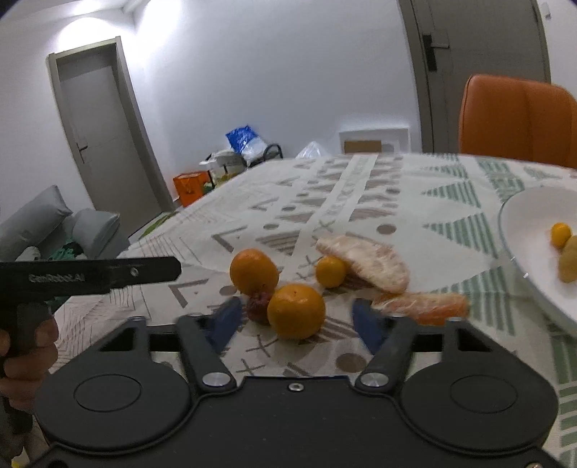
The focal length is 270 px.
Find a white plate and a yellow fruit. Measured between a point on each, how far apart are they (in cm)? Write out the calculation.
White plate: pixel (518, 225), depth ≈ 17.1 cm
Yellow fruit: pixel (295, 312), depth ≈ 15.9 cm
Gap across the image ≈ 19.7 cm
Depth gap = 17.1 - 15.9 = 1.2 cm
Distance = sqrt(gap across the image^2 + depth gap^2) = sqrt(19.7^2 + 1.2^2) = 19.7 cm
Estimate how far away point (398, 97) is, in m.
1.345
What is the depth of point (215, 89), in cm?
183.3
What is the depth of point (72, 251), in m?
1.304
